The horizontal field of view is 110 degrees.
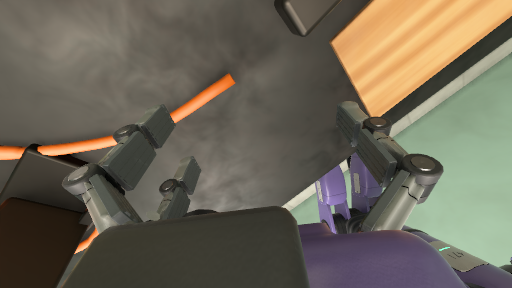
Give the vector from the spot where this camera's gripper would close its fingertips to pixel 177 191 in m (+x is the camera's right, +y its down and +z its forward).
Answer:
(-0.061, 0.049, -0.014)

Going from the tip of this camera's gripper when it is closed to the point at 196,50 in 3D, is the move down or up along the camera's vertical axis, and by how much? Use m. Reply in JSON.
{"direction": "up", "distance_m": 0.106}

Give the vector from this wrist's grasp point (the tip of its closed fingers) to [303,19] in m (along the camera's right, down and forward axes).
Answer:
(0.052, -0.126, 0.050)

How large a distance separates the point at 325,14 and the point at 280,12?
5.1cm

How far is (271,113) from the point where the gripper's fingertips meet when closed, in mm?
166

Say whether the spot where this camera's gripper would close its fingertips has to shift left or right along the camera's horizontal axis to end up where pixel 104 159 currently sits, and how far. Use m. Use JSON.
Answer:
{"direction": "left", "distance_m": 0.078}

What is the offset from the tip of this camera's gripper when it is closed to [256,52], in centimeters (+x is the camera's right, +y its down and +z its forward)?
(0.0, -11.2, 9.7)

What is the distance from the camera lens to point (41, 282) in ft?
0.787

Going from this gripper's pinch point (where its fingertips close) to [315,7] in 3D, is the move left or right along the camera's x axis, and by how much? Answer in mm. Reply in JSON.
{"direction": "right", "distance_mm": 64}

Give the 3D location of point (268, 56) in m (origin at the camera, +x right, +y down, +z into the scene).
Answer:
(0.018, -0.123, 0.257)

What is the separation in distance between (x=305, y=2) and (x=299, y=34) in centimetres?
3.1

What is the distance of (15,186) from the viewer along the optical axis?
0.872ft

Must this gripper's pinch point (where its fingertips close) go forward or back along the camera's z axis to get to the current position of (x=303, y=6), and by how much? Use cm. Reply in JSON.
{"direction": "forward", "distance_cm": 4.3}

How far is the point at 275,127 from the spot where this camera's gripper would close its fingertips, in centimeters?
18.3

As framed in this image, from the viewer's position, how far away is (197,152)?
32.6 centimetres

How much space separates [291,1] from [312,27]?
0.123 ft

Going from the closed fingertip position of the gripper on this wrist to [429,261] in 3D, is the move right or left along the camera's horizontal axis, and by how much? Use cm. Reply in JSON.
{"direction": "right", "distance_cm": 3.1}

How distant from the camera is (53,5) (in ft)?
0.596

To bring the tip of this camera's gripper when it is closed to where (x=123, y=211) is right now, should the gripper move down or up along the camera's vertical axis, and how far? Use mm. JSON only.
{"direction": "down", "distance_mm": 37}

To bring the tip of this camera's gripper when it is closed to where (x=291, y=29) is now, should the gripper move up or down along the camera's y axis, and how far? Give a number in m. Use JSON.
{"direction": "up", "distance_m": 0.130}
